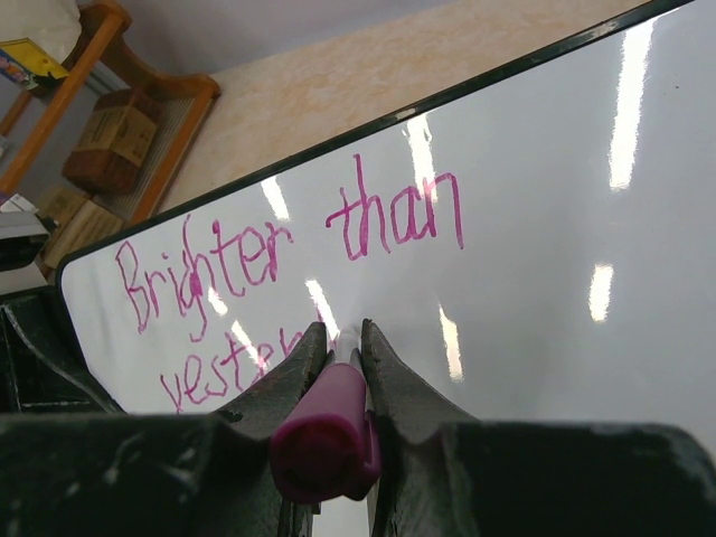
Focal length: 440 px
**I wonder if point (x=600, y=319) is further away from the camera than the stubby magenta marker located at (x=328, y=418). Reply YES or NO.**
YES

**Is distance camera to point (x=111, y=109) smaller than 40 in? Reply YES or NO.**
YES

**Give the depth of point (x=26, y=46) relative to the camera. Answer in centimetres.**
51.3 cm

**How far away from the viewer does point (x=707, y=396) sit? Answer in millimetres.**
163 mm

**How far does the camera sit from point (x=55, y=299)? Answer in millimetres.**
318 mm

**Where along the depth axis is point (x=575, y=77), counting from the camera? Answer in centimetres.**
16.4 cm

